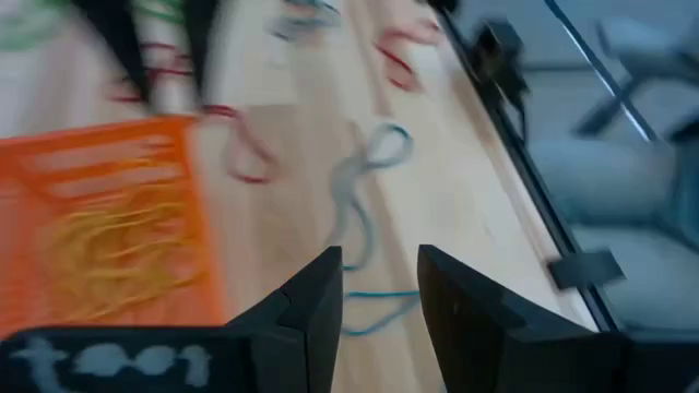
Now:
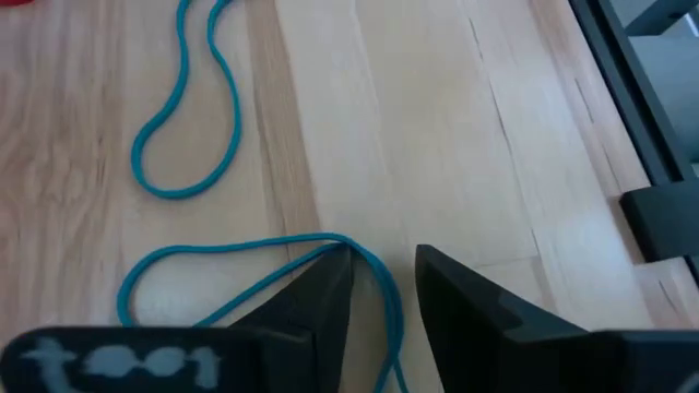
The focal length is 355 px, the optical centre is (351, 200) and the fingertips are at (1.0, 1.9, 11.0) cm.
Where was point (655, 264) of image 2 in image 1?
[566, 295]
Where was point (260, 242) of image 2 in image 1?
[388, 294]
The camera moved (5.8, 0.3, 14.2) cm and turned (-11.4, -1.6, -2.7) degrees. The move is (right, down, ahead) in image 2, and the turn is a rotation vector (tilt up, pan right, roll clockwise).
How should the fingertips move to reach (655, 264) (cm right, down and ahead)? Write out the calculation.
Match in image 1: (566, 295)
Lens distortion: small
Corrected for the turn = (566, 295) rotated by (11.4, 1.6, 2.7) degrees = (569, 233)
Shift in x = 569 - 655 = -86 px
Pixels from centre = 569 - 351 = 218 px
Depth = (focal length * move right - pixels from centre * move ahead) / shift = (355 * 5.8 - 218 * 14.2) / (-86) = (2059 - 3095.6) / (-86) = -1036.6 / (-86) = 12.1 cm
Right of the camera = (x - centre x) * depth / focal length = (655 - 351) * 12.1 / 355 = 10.4 cm
Down from the camera = (y - centre y) * depth / focal length = (264 - 200) * 12.1 / 355 = 2.2 cm
From the fingertips = (right, down, depth) - fingertips = (10.4, 2.2, 12.1) - (1.0, 1.9, 11.0) = (9.4, 0.3, 1.1) cm
If I closed now, would that point be between the fingertips? no
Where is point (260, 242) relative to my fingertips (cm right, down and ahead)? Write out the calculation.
Match in image 1: (388, 294)
Lens distortion: small
Corrected for the turn = (388, 294) rotated by (11.4, 1.6, 2.7) degrees = (394, 223)
Shift in x = 394 - 260 = 134 px
Pixels from centre = 394 - 351 = 43 px
Depth = (focal length * move right - pixels from centre * move ahead) / shift = (355 * 5.8 - 43 * 14.2) / 134 = (2059 - 610.6) / 134 = 1448.4 / 134 = 10.8 cm
Right of the camera = (x - centre x) * depth / focal length = (260 - 351) * 10.8 / 355 = -2.8 cm
Down from the camera = (y - centre y) * depth / focal length = (242 - 200) * 10.8 / 355 = 1.3 cm
From the fingertips = (right, down, depth) - fingertips = (-2.8, 1.3, 10.8) - (1.0, 1.9, 11.0) = (-3.8, -0.6, -0.2) cm
If I closed now, would that point be between the fingertips? maybe
